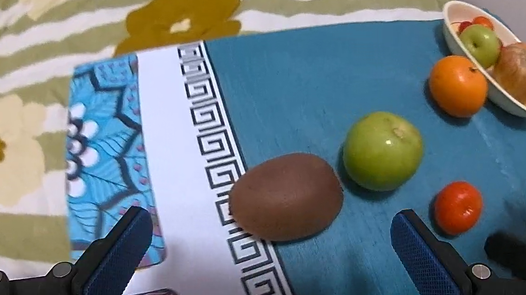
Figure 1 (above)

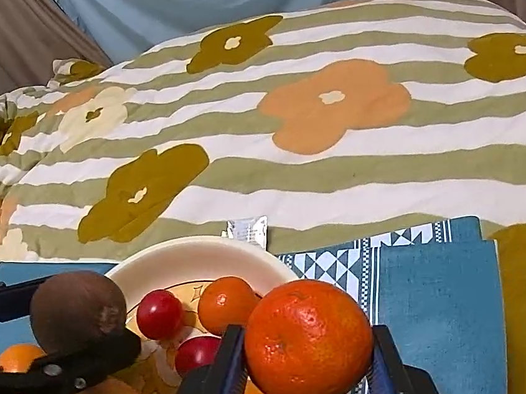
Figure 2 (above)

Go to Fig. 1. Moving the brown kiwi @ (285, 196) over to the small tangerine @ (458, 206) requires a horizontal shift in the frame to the right.
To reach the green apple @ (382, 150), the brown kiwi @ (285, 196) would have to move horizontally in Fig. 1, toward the right.
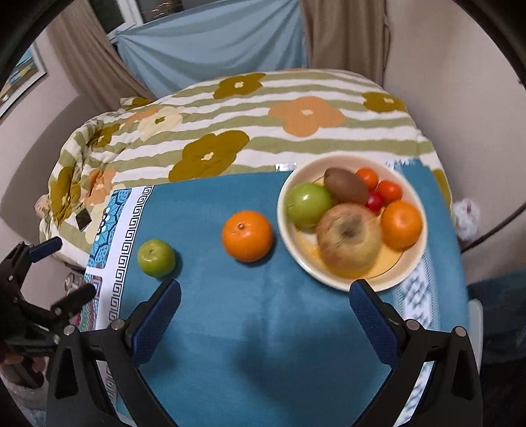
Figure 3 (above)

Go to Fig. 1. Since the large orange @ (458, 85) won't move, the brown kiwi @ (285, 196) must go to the right in the image to meet it.
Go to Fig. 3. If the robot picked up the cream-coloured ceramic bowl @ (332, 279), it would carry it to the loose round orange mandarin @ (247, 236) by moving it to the left in the frame.
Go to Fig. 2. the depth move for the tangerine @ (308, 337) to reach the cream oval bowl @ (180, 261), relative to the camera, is farther
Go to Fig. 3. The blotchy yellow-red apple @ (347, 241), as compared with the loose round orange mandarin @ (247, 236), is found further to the right in the image.
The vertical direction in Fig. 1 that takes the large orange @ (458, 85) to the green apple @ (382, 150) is down.
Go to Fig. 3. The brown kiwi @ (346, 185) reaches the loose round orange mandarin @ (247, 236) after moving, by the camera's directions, 10.8 centimeters left, 5.6 centimeters down and 1.0 centimeters forward.
